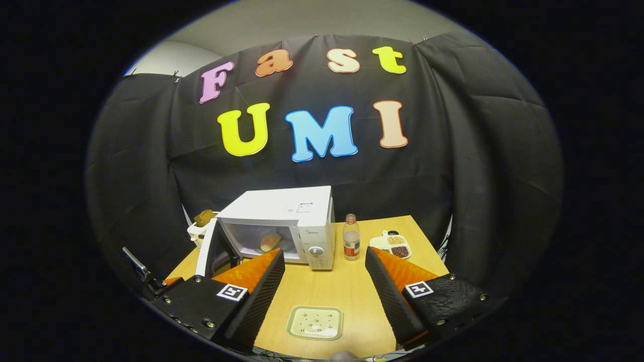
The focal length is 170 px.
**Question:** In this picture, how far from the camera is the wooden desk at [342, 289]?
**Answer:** 40.7 cm

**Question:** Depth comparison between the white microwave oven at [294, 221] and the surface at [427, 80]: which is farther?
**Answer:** the surface at [427, 80]

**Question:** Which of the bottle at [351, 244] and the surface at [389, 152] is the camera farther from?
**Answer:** the surface at [389, 152]

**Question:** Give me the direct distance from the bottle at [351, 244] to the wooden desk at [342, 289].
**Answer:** 18.2 cm

